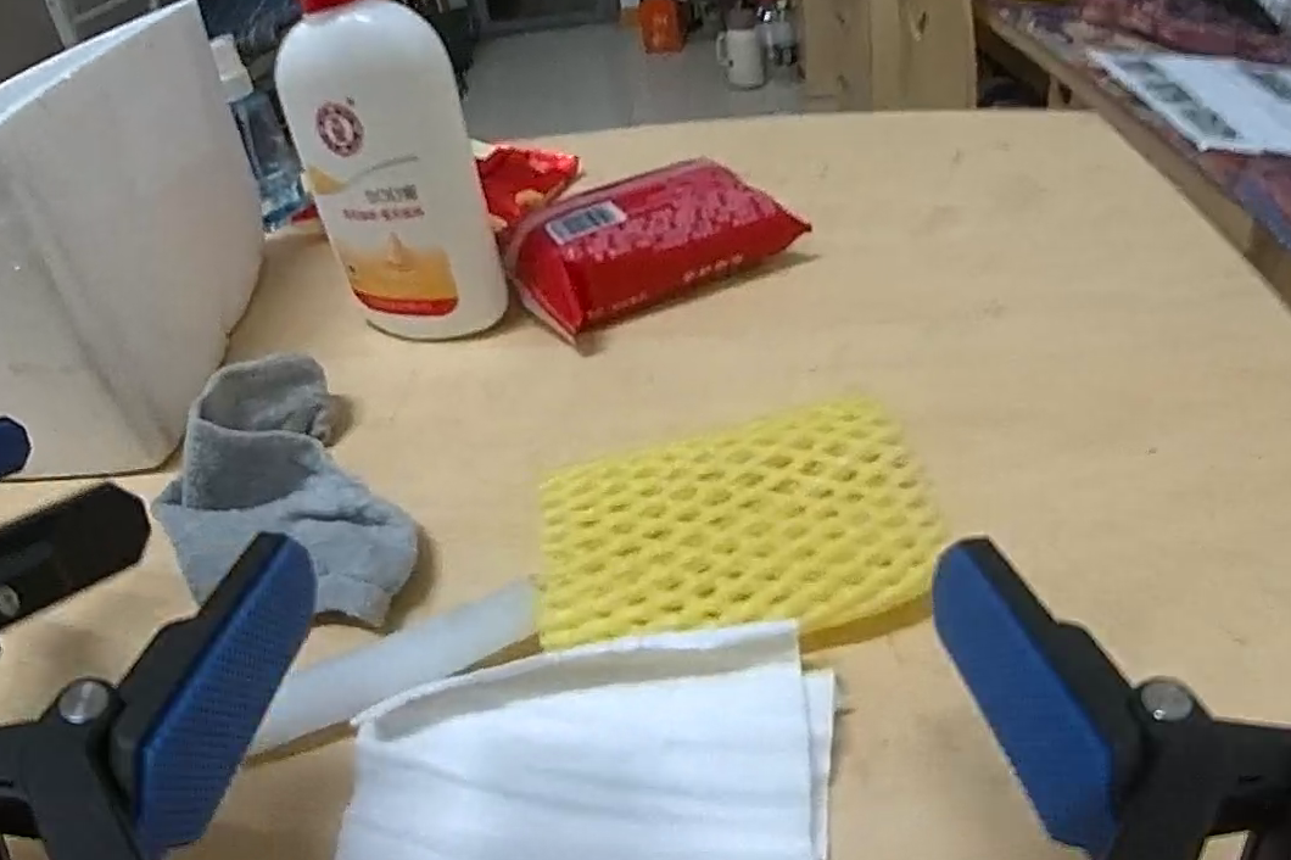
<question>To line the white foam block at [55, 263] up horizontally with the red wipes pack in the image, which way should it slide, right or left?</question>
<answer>right</answer>
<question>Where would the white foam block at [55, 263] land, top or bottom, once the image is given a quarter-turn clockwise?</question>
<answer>top</answer>
